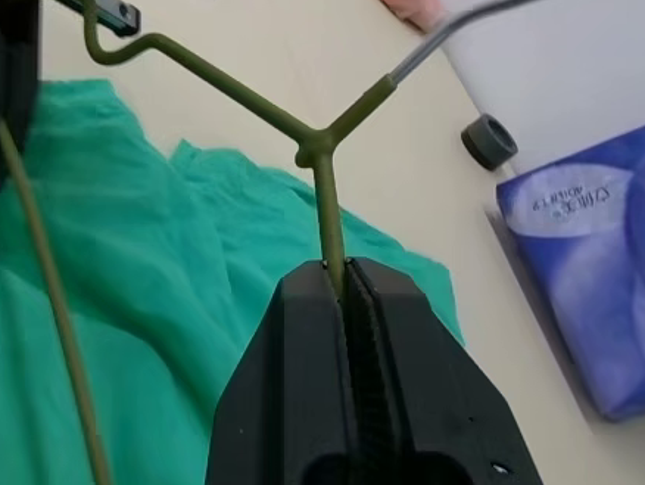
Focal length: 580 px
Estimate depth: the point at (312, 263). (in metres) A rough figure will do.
Approx. 0.10 m.
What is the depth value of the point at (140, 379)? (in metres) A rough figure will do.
Approx. 0.21 m.
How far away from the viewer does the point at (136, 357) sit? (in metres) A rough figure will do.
Approx. 0.22 m.
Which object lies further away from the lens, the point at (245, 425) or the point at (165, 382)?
The point at (165, 382).
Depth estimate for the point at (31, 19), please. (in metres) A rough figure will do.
Approx. 0.19 m.
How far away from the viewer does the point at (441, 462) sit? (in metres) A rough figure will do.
Approx. 0.06 m.
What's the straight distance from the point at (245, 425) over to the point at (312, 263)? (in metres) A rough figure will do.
Approx. 0.04 m.
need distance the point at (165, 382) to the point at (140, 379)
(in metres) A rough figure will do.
Approx. 0.01 m.
